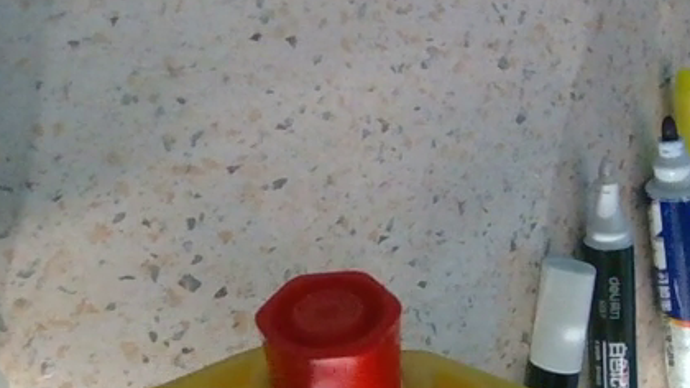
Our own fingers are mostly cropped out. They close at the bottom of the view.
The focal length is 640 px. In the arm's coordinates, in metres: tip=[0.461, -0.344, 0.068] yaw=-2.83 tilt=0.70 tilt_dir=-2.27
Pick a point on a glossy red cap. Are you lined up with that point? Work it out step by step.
Glossy red cap: pixel (331, 387)
Spot straight below the gripper: (204, 288)
Error right in the image ≈ -0.012 m (as if seen from straight overhead; perspective puts the point's pixel right of the landing spot)
Error up in the image ≈ 0.008 m (as if seen from straight overhead; perspective puts the point's pixel below the landing spot)
Image right, in the arm's axes = (cos(yaw), sin(yaw)) = (cos(-2.83), sin(-2.83)) = (-0.952, -0.307)
Image up, in the arm's axes = (-sin(yaw), cos(yaw)) = (0.307, -0.952)
Move = error right × image right + error up × image up = -0.012 × (-0.952, -0.307) + 0.008 × (0.307, -0.952) = (0.014, -0.004) m
Target = tip + move = (0.461, -0.344) + (0.014, -0.004) = (0.475, -0.348) m
Distance to move = √(0.014² + (-0.004)²) = 0.015 m
Lined up (within 0.02 m)? 0.015 < 0.02, so yes
